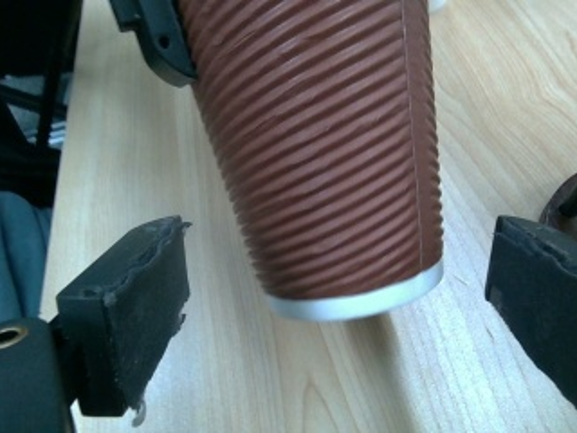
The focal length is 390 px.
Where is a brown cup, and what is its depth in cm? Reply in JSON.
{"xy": [316, 83], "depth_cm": 8.9}
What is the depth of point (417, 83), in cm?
9.4
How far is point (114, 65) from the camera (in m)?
0.306
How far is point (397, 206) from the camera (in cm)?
9.8
